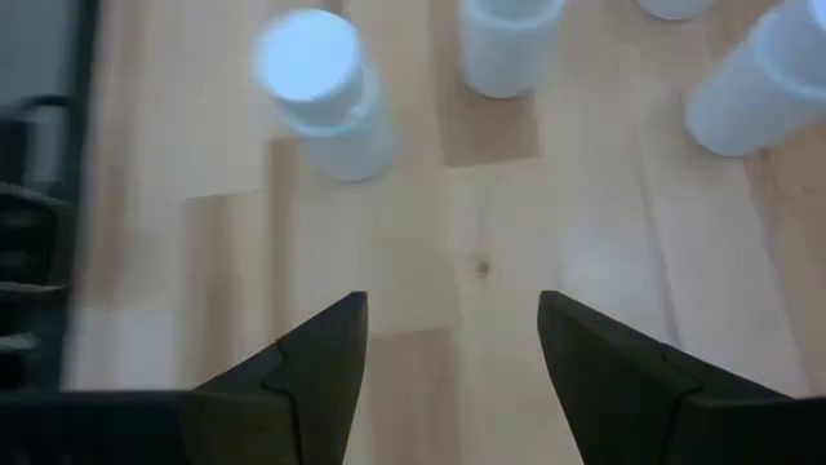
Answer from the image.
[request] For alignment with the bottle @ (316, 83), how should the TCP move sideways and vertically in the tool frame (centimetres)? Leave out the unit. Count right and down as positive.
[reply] -4.3, -5.4
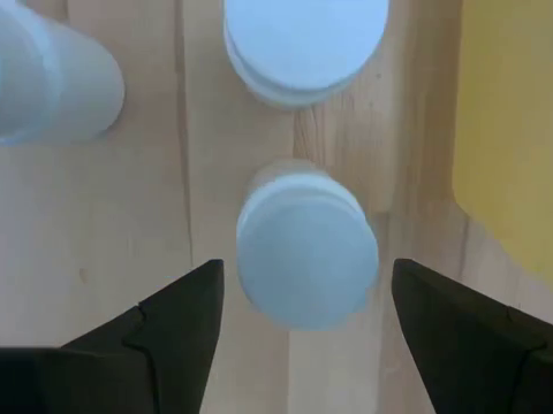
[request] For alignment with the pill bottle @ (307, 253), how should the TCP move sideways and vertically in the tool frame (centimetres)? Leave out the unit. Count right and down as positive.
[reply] -0.2, -1.3
